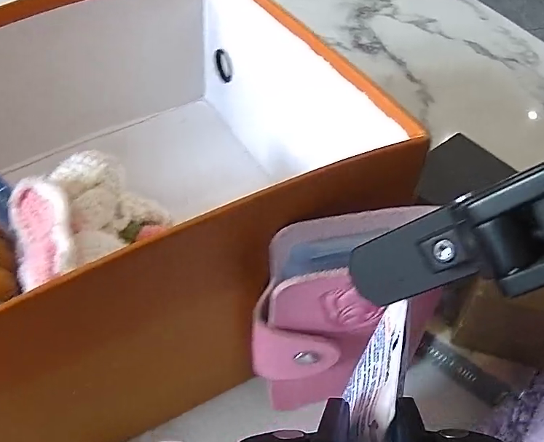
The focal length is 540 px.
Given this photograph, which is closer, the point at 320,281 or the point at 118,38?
the point at 320,281

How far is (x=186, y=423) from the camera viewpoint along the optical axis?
0.750 ft

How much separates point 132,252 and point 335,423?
0.242ft

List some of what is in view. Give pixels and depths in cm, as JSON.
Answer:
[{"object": "orange cardboard box", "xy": [96, 348], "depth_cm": 16.7}, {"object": "thin white-and-blue packet", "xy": [381, 377], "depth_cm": 12.1}]

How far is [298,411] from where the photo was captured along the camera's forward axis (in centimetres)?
22.9

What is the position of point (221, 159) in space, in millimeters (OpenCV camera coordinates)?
(-30, -36, 323)

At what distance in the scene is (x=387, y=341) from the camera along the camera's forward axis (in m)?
0.123

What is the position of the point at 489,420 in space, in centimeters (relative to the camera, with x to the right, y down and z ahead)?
(9.2, 8.6, 20.9)

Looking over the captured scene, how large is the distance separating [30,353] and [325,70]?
0.153 meters

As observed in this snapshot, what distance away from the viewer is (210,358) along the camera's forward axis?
0.683 feet

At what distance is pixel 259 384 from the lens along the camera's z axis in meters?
0.241

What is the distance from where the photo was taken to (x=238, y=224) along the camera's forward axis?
0.543ft

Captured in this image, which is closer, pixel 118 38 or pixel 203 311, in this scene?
pixel 203 311

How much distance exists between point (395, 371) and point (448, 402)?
12.2 cm

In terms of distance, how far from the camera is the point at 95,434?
20.3 cm

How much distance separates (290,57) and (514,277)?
17.8 cm

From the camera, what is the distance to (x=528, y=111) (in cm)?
38.9
